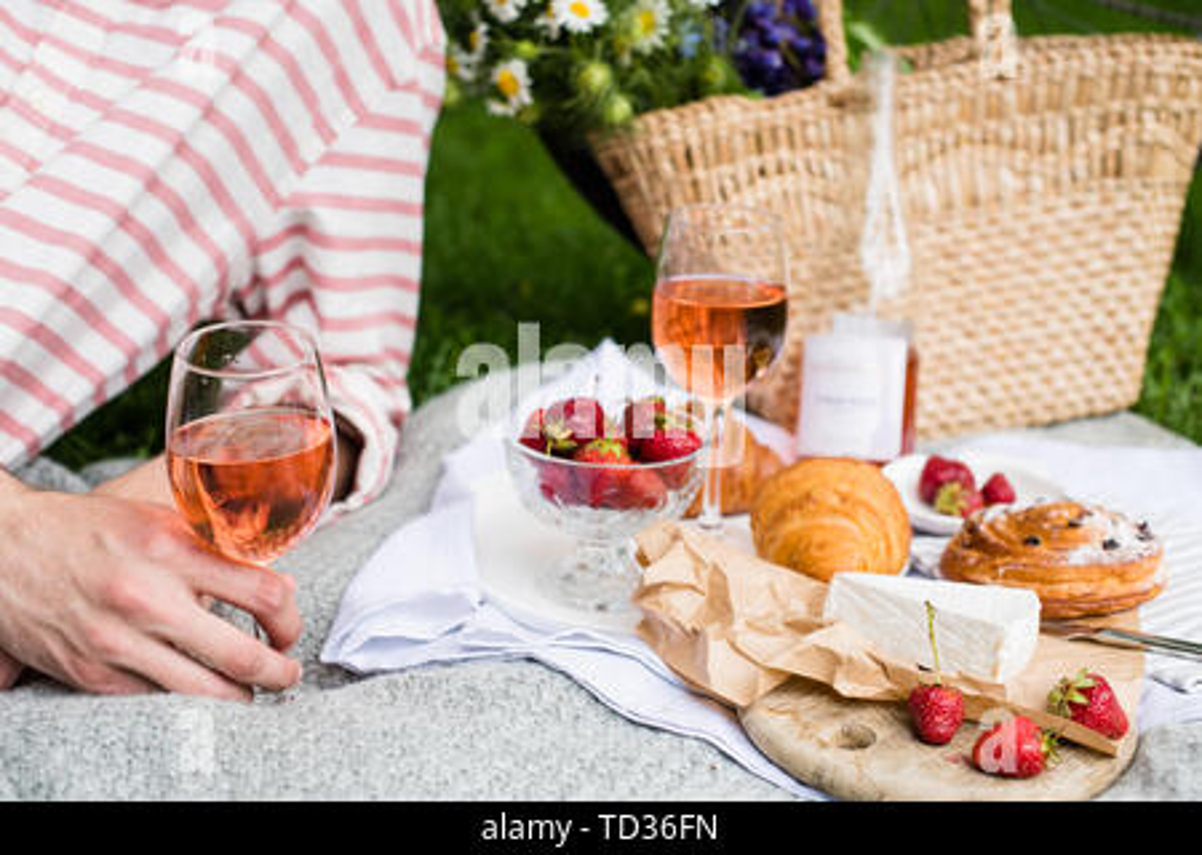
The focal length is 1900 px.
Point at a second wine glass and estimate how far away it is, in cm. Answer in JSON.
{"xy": [719, 313], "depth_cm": 108.7}
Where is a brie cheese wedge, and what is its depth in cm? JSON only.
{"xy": [957, 621], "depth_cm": 97.0}
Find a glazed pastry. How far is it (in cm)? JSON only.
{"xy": [1059, 557], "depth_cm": 106.7}
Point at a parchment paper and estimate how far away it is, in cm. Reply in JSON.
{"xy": [789, 637], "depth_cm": 99.9}
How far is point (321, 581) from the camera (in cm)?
115.4
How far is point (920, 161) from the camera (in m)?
1.452
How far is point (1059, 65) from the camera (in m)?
1.440
